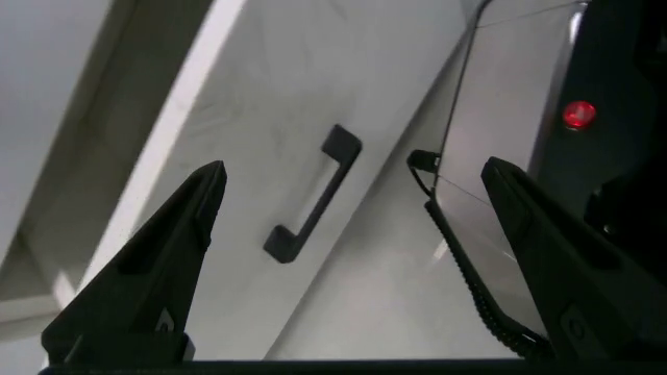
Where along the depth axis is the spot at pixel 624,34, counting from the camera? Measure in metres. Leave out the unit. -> 0.335
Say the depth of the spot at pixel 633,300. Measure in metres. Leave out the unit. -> 0.070
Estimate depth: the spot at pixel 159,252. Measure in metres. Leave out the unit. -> 0.090
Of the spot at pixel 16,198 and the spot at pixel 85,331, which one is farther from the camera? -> spot at pixel 16,198
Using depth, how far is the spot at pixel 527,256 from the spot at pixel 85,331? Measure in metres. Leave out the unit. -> 0.113
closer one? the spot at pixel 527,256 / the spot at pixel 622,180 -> spot at pixel 527,256
